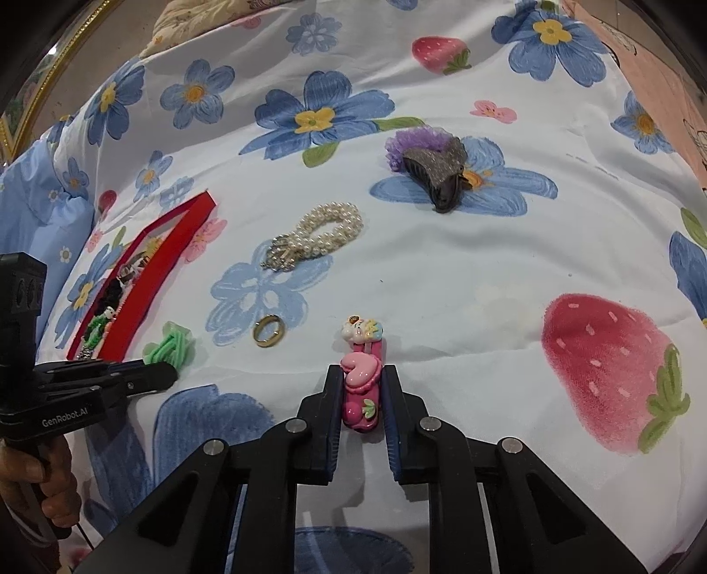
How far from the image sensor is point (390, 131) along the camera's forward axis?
32.2 centimetres

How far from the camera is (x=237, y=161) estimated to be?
393 mm

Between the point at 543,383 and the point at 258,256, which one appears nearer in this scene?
the point at 543,383

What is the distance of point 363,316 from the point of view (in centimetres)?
16.1

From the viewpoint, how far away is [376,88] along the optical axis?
15.65 inches

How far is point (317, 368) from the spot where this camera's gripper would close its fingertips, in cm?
2.9

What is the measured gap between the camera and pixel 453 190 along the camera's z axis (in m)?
0.20

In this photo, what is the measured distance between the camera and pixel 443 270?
0.546ft

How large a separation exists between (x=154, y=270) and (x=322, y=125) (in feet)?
1.18

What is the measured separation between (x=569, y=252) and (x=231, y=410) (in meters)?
0.24

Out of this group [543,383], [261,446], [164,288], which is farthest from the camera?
[164,288]

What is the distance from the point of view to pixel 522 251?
159 mm

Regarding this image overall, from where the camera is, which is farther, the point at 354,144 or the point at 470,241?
the point at 354,144

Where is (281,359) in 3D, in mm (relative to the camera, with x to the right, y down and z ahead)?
(-46, 34, 156)

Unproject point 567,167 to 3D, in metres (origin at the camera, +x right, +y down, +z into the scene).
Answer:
(0.236, -0.155, 0.212)

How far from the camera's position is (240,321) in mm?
186

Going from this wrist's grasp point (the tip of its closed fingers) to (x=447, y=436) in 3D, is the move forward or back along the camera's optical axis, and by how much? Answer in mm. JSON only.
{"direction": "back", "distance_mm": 57}

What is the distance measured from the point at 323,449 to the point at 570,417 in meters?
0.11

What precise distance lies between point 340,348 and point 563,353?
0.12 meters

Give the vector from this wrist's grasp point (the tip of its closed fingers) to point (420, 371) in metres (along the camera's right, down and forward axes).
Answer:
(0.029, -0.002, 0.000)

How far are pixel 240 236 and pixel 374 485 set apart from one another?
0.25 meters

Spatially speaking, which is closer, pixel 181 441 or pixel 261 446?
pixel 261 446

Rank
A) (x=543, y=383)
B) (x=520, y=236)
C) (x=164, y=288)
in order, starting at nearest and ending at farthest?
(x=543, y=383)
(x=520, y=236)
(x=164, y=288)

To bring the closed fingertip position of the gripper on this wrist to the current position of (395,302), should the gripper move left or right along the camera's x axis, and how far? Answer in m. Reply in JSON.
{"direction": "right", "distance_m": 0.021}

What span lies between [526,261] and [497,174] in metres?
0.13

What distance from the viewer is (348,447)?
0.11m

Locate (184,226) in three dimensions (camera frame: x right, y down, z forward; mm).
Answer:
(-223, -98, 287)
